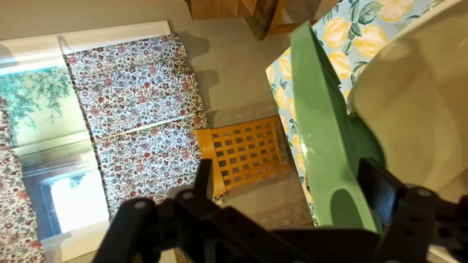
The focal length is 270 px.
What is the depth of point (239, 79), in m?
1.92
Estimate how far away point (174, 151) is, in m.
1.69
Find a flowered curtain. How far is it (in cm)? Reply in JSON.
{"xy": [142, 124], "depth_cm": 165.3}
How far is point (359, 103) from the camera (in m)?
0.32
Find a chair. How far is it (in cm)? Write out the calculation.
Location: (210, 145)
Edge pixels: (237, 124), (253, 181)
Span in pixels = √((253 − 237)² + (181 − 124)²) = 59 px
True span ≈ 37.4 cm
Depth = focal length × true span / span in pixels = 270 × 37.4 / 59 = 171.2 cm
